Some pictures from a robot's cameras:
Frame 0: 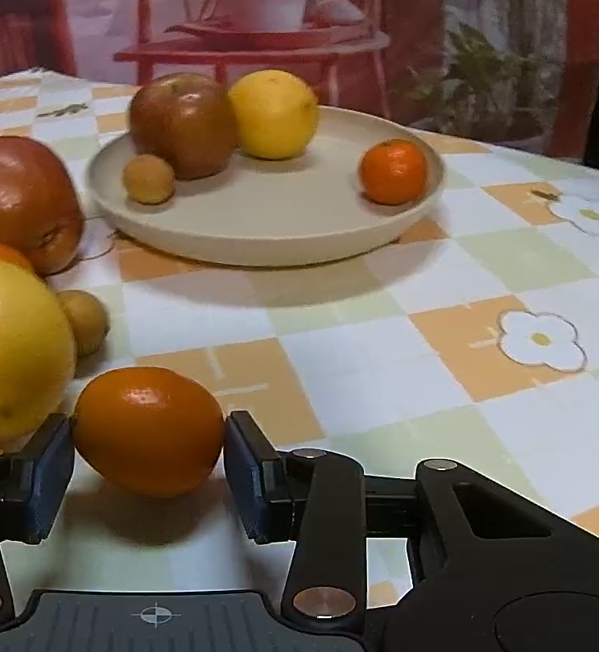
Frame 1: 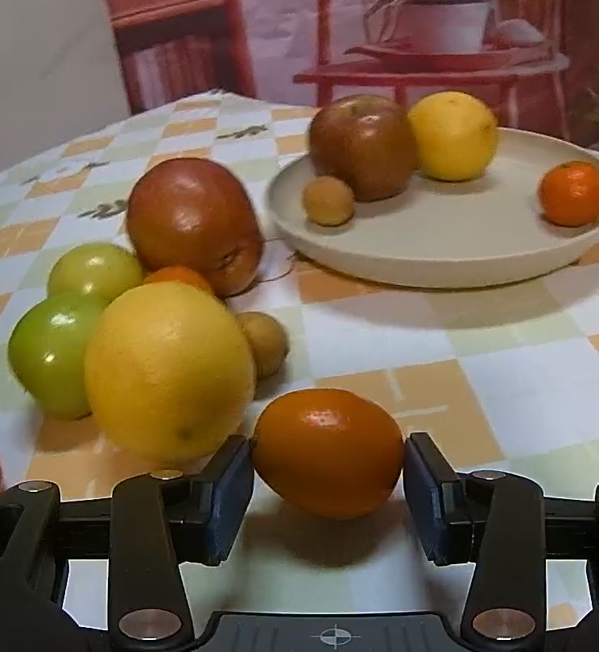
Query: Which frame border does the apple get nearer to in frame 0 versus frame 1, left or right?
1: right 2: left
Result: 2
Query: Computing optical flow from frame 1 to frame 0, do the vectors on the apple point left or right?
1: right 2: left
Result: 2
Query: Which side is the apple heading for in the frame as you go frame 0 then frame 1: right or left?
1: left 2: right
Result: 2
